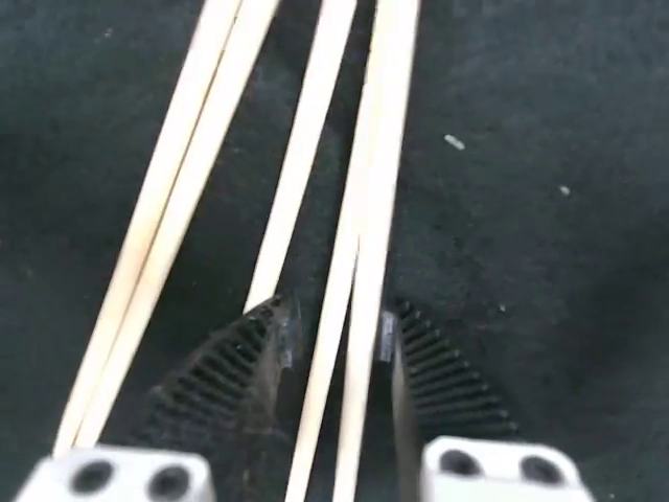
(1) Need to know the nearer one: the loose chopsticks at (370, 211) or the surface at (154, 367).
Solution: It looks like the loose chopsticks at (370, 211) is nearer.
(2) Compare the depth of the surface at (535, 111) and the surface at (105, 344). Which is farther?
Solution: My answer is the surface at (105, 344).
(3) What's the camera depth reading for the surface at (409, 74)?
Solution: About 103 millimeters from the camera.
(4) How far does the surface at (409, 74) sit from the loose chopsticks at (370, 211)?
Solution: Estimated: 32 millimeters.
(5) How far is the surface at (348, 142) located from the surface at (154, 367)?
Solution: approx 86 millimeters
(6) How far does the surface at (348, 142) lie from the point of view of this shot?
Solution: The depth is 111 millimeters.
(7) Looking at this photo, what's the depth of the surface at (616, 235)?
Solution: The camera is 115 millimeters from the surface at (616, 235).
